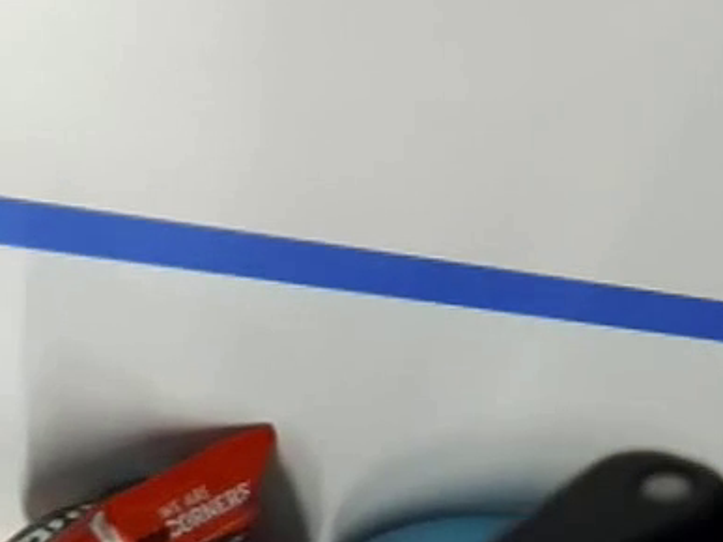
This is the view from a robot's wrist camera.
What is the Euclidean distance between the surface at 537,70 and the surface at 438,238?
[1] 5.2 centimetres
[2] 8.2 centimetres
[2]

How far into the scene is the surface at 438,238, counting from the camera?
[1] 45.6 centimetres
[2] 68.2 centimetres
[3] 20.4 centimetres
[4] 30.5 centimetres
[1]

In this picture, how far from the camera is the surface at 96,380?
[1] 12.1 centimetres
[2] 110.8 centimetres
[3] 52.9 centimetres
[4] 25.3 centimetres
[3]

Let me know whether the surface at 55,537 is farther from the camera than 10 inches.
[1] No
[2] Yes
[2]

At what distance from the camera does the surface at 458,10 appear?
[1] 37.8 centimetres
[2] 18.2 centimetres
[1]

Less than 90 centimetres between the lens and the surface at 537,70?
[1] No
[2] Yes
[2]

